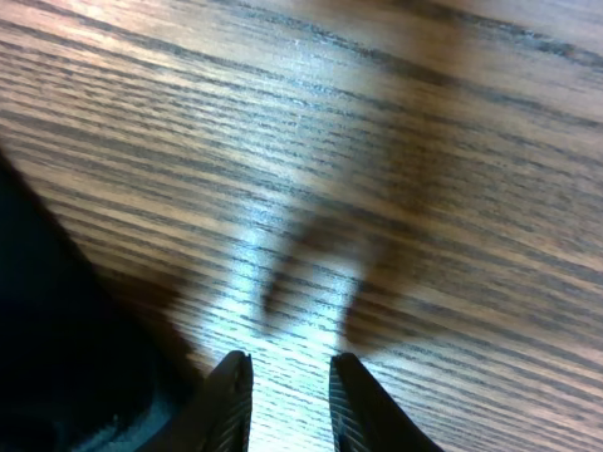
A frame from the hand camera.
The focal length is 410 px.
Left/right offset of the dark fabric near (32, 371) with respect to the end effector? Measure in cm. Just the number. Count right as positive.
-7.0
fingertips to the dark fabric, forward component along the gripper's axis only? Measure in cm. Just the number.
1.1
